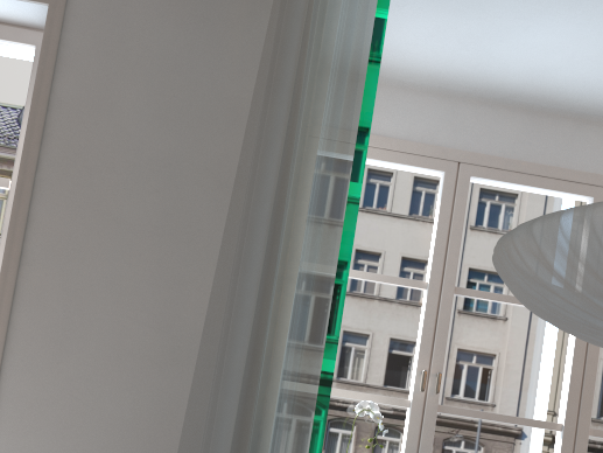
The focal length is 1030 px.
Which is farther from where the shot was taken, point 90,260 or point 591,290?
point 90,260

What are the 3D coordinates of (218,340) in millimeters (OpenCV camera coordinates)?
(-142, 195, 1768)

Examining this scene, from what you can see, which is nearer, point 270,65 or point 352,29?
point 352,29

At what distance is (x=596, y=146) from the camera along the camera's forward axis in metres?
4.73

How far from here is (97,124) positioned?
144 inches

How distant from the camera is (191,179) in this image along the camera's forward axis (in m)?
3.62

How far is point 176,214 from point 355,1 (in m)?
2.52

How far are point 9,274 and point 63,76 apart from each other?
712 mm

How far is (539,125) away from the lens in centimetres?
474

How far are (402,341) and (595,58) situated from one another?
56323mm

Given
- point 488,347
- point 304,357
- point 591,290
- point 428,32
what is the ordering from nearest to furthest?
point 304,357 < point 591,290 < point 428,32 < point 488,347

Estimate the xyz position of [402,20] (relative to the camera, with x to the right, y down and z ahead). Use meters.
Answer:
(0.39, -0.78, 4.09)

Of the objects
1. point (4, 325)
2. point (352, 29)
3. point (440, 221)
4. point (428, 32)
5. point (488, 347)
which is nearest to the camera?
point (352, 29)

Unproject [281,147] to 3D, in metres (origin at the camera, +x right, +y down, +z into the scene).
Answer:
(-0.03, -0.14, 1.84)

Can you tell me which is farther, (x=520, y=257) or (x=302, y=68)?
(x=520, y=257)

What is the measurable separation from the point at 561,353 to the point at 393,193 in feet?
47.0

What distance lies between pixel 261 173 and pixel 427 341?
281 cm

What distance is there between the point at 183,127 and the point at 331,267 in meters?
2.97

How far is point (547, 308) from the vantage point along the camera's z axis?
2282 mm

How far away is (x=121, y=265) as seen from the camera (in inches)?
140

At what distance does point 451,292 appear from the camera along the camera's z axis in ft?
14.9

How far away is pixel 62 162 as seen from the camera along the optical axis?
361cm

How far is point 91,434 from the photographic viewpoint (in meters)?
3.43
